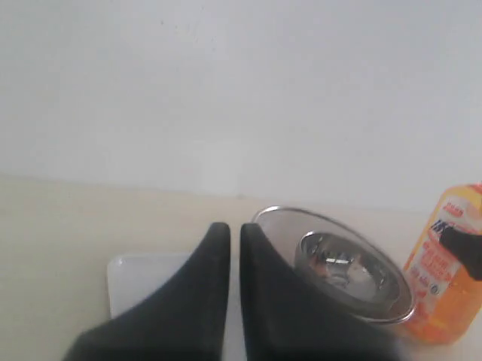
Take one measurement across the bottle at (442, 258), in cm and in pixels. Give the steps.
Actual size ≈ 19.6 cm
Edge pixels: (442, 194), (442, 342)
Apparent size = 342 - 194 = 148 px
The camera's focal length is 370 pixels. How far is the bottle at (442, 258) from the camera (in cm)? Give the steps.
Distance from the camera = focal length × actual size / apparent size = 370 × 19.6 / 148 = 49.0 cm
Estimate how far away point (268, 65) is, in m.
0.641
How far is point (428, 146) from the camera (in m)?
0.860
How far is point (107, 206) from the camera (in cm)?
57.3
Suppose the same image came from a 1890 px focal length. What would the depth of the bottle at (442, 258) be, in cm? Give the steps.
Distance from the camera = focal length × actual size / apparent size = 1890 × 19.6 / 148 = 250.3 cm
